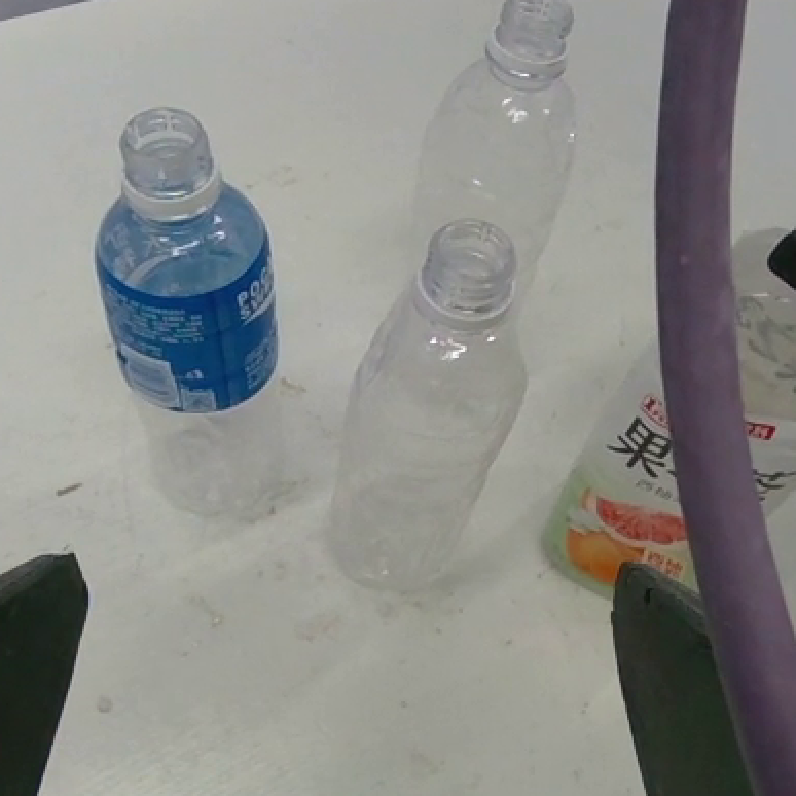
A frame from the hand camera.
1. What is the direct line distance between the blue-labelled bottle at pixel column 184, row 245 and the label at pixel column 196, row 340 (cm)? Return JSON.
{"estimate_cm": 3.5}
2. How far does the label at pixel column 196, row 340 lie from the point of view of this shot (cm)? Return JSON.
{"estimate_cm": 31.4}
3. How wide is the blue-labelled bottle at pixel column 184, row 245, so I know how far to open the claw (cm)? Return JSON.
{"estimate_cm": 5.9}
